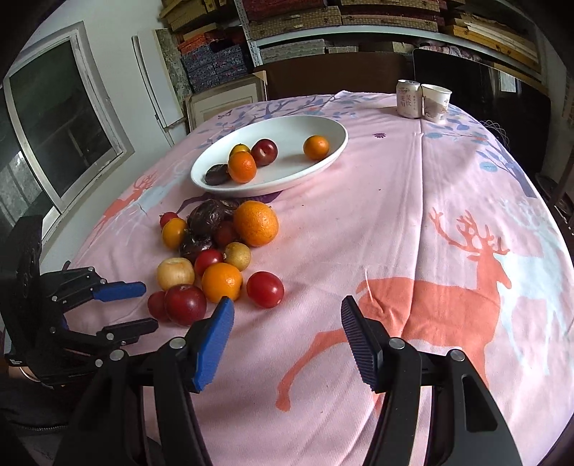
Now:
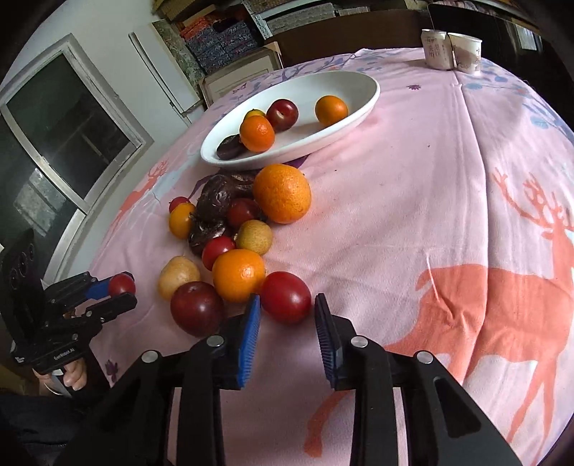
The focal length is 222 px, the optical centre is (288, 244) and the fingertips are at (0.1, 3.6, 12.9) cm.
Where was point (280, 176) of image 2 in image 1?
[252, 213]
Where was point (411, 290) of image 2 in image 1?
[352, 293]
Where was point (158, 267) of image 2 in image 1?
[147, 271]
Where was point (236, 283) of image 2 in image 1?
[220, 288]
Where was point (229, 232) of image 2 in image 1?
[214, 246]
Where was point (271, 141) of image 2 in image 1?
[253, 174]
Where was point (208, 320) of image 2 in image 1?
[196, 314]
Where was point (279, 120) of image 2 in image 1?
[261, 158]
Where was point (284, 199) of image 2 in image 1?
[256, 230]
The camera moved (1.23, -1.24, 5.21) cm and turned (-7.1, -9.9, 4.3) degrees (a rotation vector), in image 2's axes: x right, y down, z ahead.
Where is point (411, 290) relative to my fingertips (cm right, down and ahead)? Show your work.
In image 1: (352, 293)
Lens distortion: too large to triangulate
Depth by eye ~ 11.0 cm
Right of the camera ~ 7.0 cm
Down from the camera ~ 2.6 cm
Offset = (right, down, depth) - fingertips = (7.0, 2.6, 11.0) - (0.1, 3.6, 12.9) = (6.9, -1.0, -1.9) cm
Between the fingers? no
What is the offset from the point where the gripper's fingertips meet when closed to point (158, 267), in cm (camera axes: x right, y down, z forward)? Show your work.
In image 1: (147, 271)
Lens distortion: too large to triangulate
Depth by eye ~ 22.0 cm
Right of the camera ~ -14.8 cm
Down from the camera ~ 2.6 cm
Offset = (right, down, depth) - fingertips = (-14.8, 2.6, 22.0) - (0.1, 3.6, 12.9) = (-14.9, -1.0, 9.1) cm
Between the fingers? no
